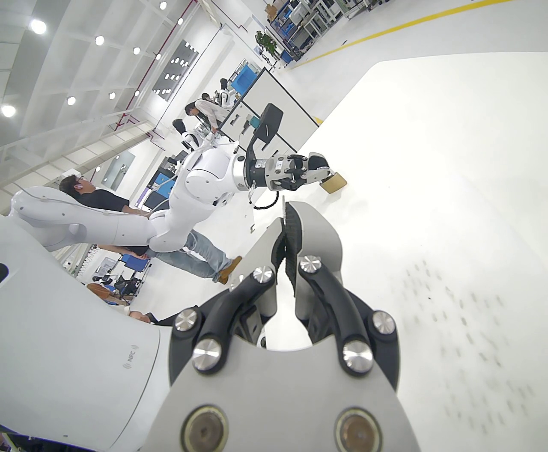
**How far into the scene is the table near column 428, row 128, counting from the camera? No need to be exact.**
The camera is 31 centimeters from the table near column 428, row 128.

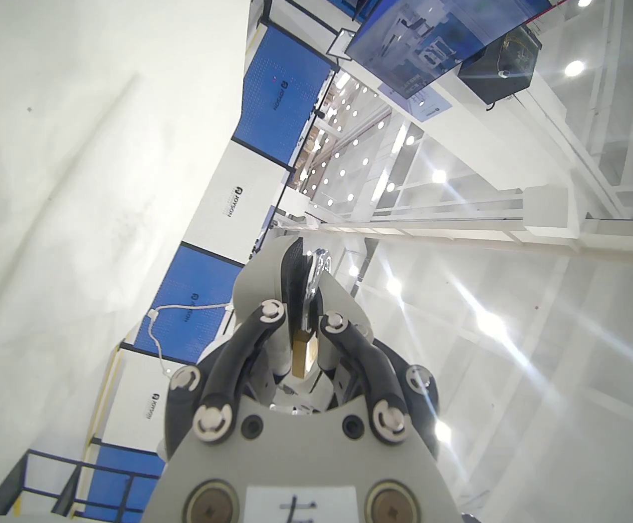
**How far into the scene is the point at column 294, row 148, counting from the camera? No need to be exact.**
The camera is 291 centimeters from the point at column 294, row 148.

